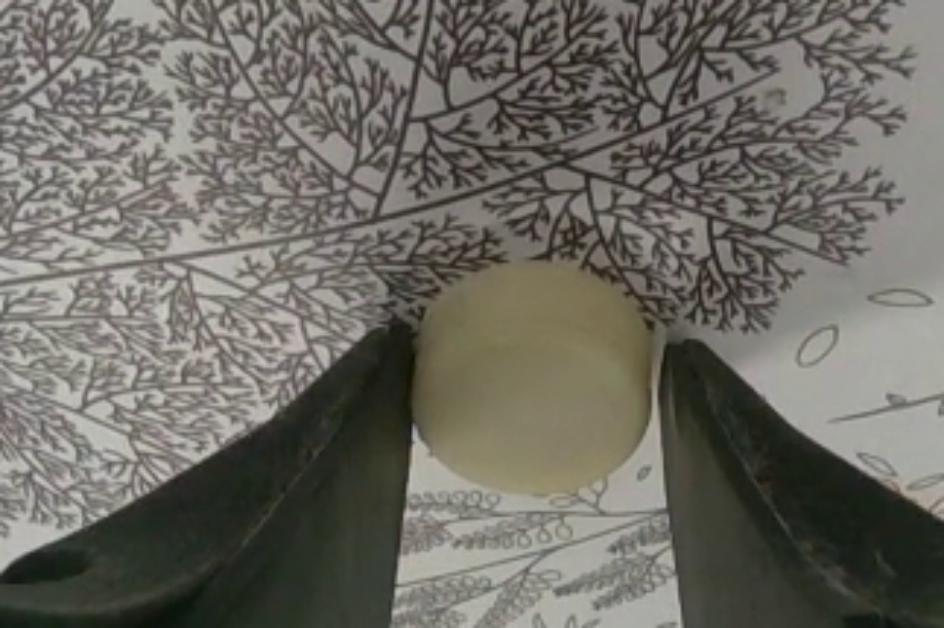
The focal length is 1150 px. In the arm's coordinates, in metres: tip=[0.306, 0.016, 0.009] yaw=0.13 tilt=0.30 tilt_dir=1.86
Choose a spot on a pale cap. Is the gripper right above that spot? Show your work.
Pale cap: pixel (533, 384)
Where the gripper would land: (532, 356)
Error right in the picture ≈ 0.001 m
Error up in the picture ≈ 0.005 m (measured in the arm's xy plane; from this camera angle, the point appears below the landing spot)
Picture right, in the arm's axes = (cos(yaw), sin(yaw)) = (cos(0.13), sin(0.13)) = (0.992, 0.130)
Picture up, in the arm's axes = (-sin(yaw), cos(yaw)) = (-0.130, 0.992)
Move = error right × picture right + error up × picture up = 0.001 × (0.992, 0.130) + 0.005 × (-0.130, 0.992) = (0.000, 0.005) m
New position = tip + move = (0.306, 0.016) + (0.000, 0.005) = (0.306, 0.021) m
Length of the move = √(0.000² + 0.005²) = 0.005 m
Lined up (within 0.02 m)? 0.005 < 0.02, so yes
